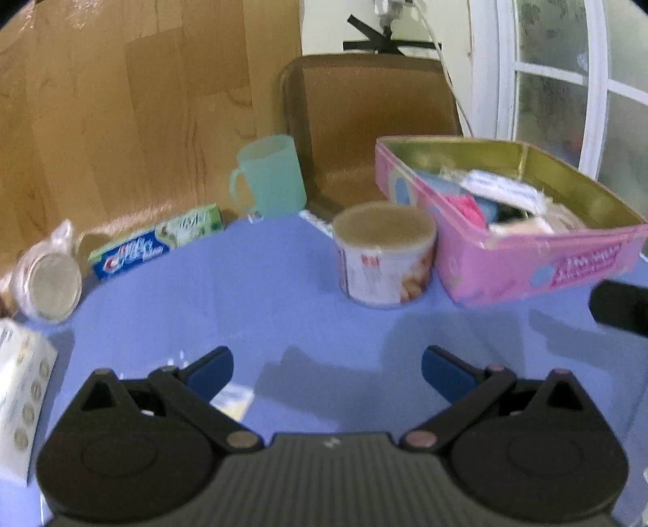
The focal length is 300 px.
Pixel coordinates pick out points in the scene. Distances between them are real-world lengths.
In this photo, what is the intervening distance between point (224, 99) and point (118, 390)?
0.428 m

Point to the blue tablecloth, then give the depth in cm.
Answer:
(263, 292), 26.7 cm

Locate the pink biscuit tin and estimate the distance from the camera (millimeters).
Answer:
(526,268), 203 millimeters

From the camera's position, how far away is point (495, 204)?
0.296 metres

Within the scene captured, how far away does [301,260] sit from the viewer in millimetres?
304

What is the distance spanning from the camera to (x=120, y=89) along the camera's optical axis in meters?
0.278

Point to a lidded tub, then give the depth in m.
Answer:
(384, 259), 0.211 m

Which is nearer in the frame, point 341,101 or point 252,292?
point 252,292

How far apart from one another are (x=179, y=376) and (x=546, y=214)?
1.147 ft

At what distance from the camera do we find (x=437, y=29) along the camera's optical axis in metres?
0.430

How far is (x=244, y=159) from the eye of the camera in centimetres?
35.0

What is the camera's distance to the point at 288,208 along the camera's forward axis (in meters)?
0.403

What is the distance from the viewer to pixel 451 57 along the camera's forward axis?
18.84 inches

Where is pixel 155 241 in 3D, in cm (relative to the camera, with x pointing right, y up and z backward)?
(-23.0, 4.7, -34.2)

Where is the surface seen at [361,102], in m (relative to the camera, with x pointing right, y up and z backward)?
(0.048, 0.283, -0.428)

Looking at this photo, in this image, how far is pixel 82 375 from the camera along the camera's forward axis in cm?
18.7

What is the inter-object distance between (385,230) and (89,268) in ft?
1.262

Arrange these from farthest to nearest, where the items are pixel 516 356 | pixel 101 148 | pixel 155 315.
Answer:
1. pixel 101 148
2. pixel 155 315
3. pixel 516 356

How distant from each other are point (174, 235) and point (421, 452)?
0.387 m

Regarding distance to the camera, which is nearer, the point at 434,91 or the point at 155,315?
the point at 155,315
